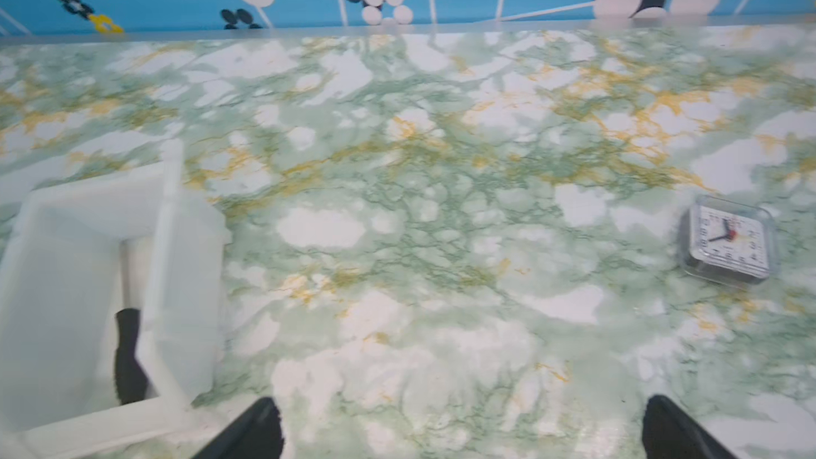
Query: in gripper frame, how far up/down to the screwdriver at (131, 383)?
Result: down 15.1 centimetres
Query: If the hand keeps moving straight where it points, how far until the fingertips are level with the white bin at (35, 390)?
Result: 11.8 centimetres
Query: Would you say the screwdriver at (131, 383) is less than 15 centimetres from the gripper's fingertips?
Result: no
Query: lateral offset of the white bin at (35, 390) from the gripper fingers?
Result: left 28.0 centimetres
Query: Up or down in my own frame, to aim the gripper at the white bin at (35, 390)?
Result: down
